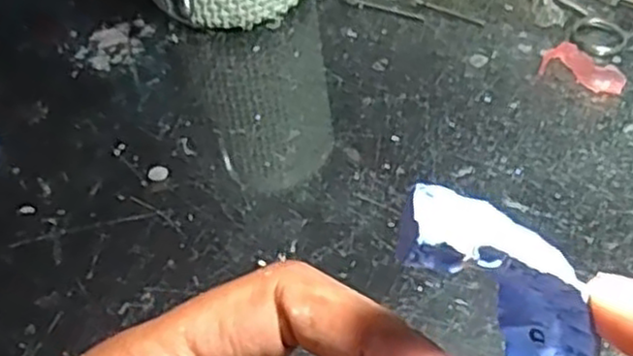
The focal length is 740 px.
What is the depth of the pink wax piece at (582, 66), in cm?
35.8
